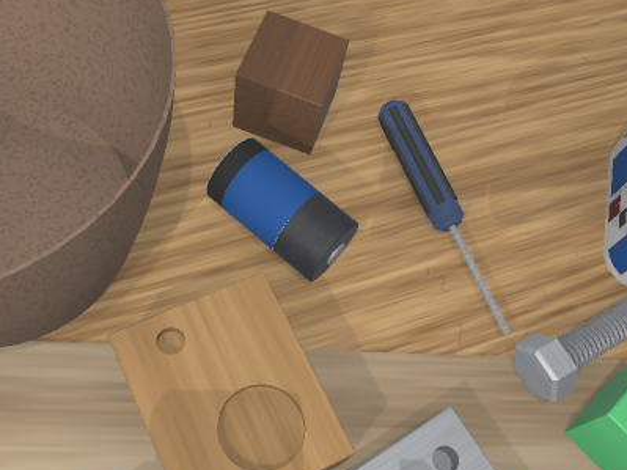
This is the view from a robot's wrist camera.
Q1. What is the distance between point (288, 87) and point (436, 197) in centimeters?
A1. Roughly 8.3 centimeters.

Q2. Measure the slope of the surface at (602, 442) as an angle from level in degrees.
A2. Roughly 90 deg.

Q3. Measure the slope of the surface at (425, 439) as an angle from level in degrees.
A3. Roughly 0 deg.

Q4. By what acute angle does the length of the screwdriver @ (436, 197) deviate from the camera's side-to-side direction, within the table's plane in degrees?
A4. Roughly 67 deg.

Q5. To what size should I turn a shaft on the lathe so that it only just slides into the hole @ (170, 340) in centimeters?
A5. Roughly 1.1 centimeters.

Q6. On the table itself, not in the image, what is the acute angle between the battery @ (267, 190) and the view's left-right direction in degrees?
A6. Roughly 40 deg.

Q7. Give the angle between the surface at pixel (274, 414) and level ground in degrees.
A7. Roughly 0 deg.

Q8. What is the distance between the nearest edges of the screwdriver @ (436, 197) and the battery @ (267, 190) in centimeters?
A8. Roughly 3.8 centimeters.

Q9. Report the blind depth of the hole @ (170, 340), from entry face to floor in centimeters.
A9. Roughly 0.5 centimeters.

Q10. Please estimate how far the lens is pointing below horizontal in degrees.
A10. Roughly 63 deg.

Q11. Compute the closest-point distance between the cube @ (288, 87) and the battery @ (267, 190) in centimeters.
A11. Roughly 1.6 centimeters.

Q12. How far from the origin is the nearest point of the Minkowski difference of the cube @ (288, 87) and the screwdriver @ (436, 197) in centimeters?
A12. Roughly 2.4 centimeters.

